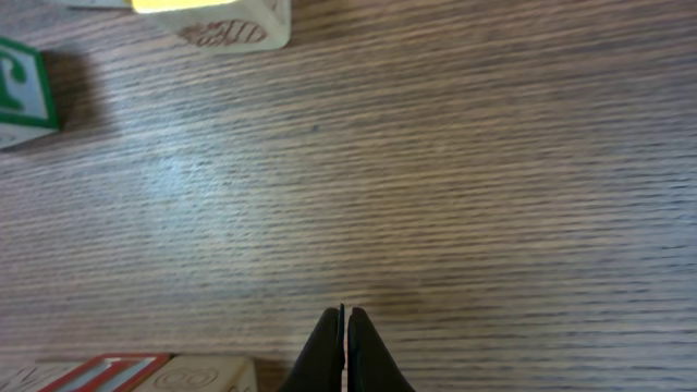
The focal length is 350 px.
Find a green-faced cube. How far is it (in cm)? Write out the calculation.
Position in the image: (27, 112)
Endpoints: (29, 48), (29, 139)
Apparent span = 139 - 48 = 91 px
Physical span ≈ 3.1 cm
Distance from the camera = focal length · physical span / apparent span = 350 · 3.1 / 91 = 11.9 cm
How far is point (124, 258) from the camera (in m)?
0.123
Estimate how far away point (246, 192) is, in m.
0.114
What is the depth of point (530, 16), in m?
0.097
